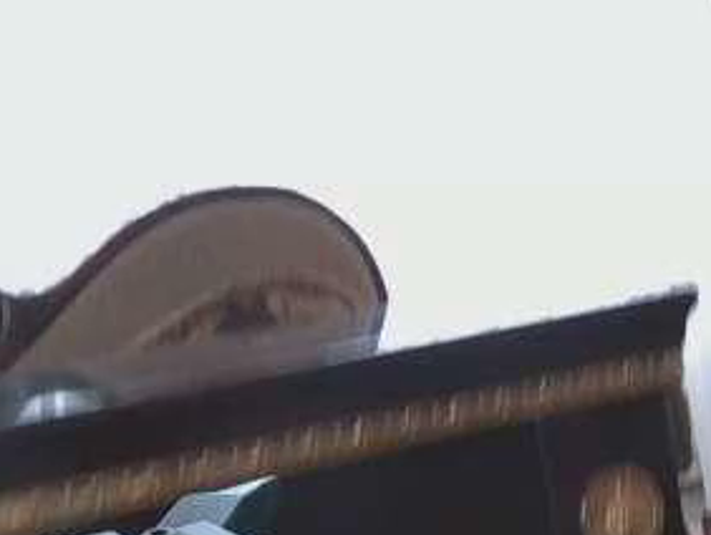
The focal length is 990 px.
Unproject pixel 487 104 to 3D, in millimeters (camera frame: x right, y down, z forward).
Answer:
(319, -388, 2338)

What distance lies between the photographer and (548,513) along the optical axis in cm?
46.6

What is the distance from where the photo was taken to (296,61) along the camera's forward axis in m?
2.268

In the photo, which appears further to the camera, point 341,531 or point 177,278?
point 177,278

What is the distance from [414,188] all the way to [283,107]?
0.348 metres

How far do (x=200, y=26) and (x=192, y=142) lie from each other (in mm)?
265

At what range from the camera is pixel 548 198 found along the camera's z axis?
234.9 centimetres

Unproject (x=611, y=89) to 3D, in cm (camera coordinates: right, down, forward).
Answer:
(62.6, -43.5, 235.7)

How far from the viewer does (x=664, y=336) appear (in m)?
0.487

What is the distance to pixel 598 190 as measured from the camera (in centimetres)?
236.5

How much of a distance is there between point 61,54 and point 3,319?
2.278 ft

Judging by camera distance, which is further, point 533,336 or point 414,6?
point 414,6

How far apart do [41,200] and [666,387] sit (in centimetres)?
183.6

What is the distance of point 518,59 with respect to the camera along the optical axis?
7.742 feet

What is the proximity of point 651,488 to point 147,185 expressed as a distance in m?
1.819

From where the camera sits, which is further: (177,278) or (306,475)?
(177,278)

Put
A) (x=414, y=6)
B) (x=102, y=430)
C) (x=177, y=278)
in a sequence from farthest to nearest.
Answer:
1. (x=414, y=6)
2. (x=177, y=278)
3. (x=102, y=430)

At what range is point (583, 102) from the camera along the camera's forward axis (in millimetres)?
2372

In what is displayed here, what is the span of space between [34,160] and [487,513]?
6.071ft

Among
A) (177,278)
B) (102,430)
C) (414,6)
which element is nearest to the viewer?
(102,430)

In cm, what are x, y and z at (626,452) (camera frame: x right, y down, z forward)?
(13.5, 9.2, 47.9)

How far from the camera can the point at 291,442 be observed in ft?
1.441

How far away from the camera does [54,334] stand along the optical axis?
1723 millimetres
